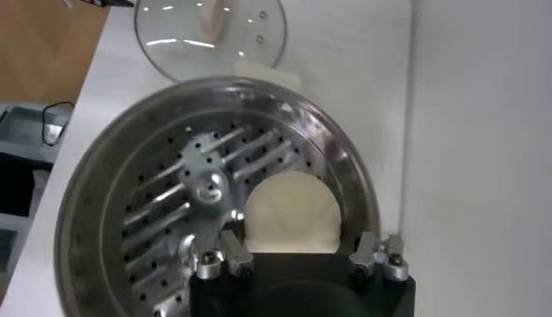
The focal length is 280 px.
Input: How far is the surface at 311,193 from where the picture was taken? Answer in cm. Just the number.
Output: 22.8
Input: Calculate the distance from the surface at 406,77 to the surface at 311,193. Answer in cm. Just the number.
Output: 47.5
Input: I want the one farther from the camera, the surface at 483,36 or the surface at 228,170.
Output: surface at 483,36
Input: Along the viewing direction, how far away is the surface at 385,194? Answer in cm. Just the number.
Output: 52.6
